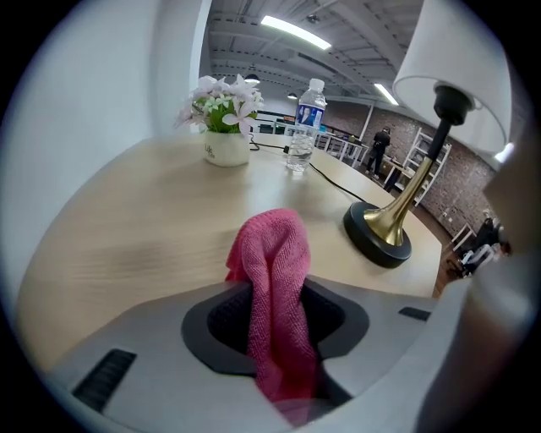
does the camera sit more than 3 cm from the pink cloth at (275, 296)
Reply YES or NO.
YES.
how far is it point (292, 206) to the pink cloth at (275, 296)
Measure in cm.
14 cm.
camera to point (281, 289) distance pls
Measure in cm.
8 cm.
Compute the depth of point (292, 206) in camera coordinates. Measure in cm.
21 cm.
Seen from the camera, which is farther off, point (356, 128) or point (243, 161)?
Point (356, 128).
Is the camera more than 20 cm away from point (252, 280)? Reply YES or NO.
NO.
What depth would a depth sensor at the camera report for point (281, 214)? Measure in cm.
11 cm.
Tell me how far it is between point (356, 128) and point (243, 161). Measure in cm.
554 cm.
